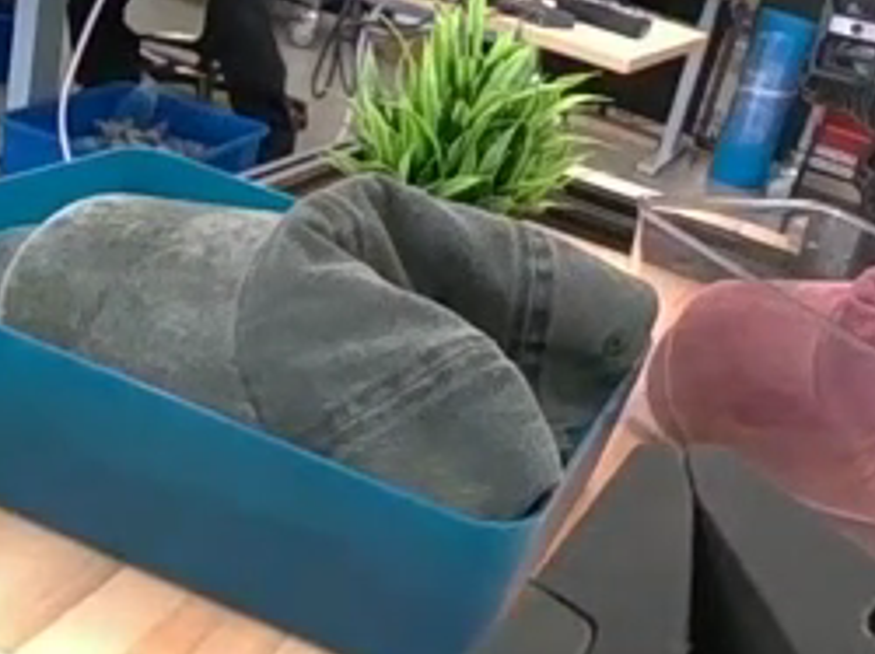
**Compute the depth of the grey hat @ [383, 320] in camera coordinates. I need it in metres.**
It's about 0.35 metres away.

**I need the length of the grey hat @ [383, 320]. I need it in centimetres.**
It measures roughly 20 centimetres.

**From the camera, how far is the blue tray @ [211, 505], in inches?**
13 inches, roughly.

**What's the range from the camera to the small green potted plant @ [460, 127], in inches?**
It's about 19 inches away.

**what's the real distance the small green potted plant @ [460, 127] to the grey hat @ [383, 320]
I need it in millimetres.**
Roughly 164 millimetres.

